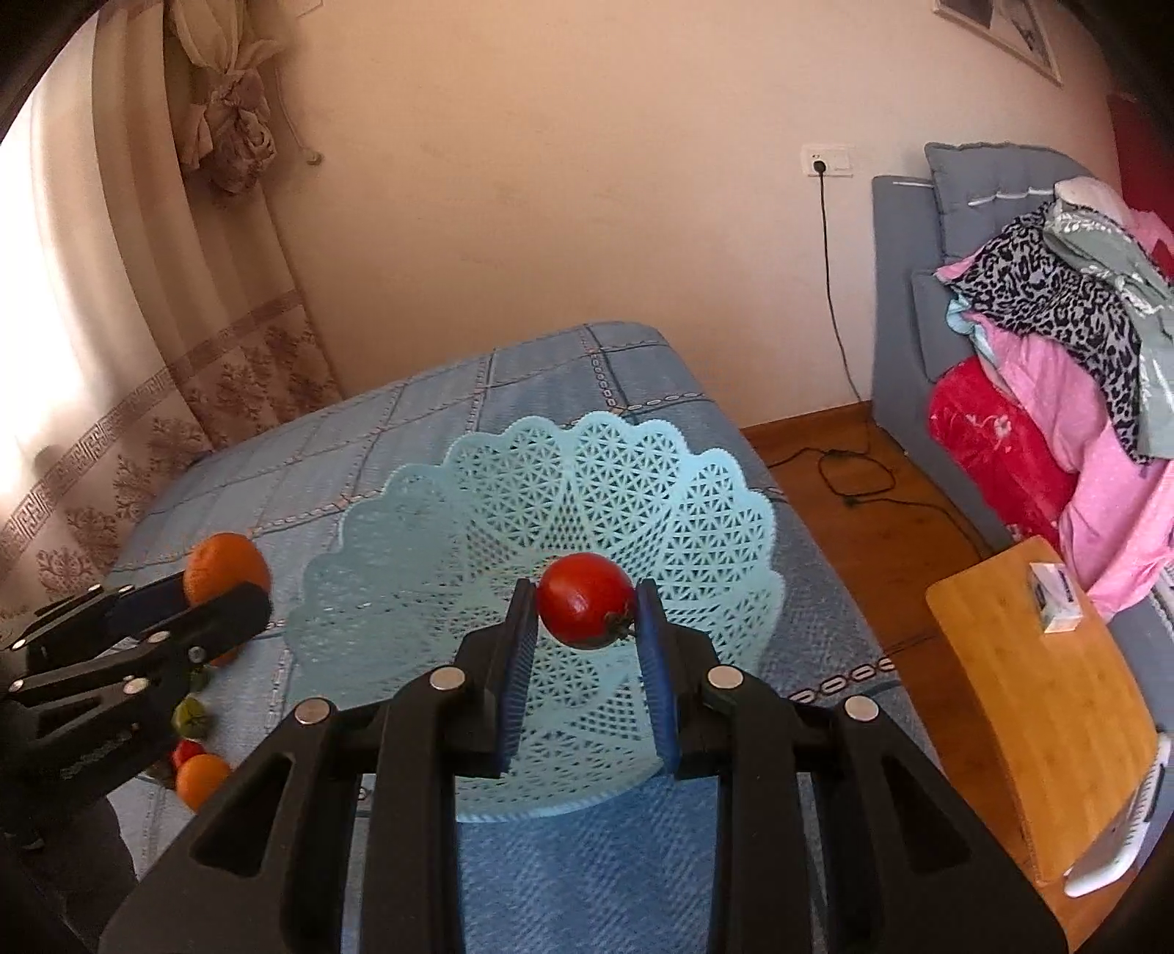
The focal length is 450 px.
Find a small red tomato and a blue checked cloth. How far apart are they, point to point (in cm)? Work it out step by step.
Small red tomato: pixel (585, 594), depth ≈ 11.3 cm
Blue checked cloth: pixel (605, 869), depth ≈ 11.6 cm
Difference across the image ≈ 10.9 cm
Depth difference = 11.6 − 11.3 = 0.3 cm
Total distance = √(difference across the image² + depth difference²) = √(10.9² + 0.3²) = 10.9 cm
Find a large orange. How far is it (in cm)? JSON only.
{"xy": [226, 561], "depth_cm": 12.2}
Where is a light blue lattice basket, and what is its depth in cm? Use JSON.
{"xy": [430, 558], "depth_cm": 24.8}
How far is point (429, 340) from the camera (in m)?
1.17
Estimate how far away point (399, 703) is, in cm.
6.8
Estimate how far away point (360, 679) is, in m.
0.17
